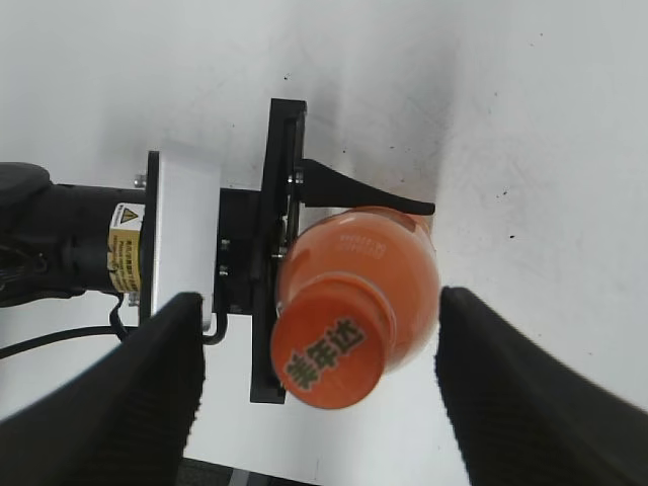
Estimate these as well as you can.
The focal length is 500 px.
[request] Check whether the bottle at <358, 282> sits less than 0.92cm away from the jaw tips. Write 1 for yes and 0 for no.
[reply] 0
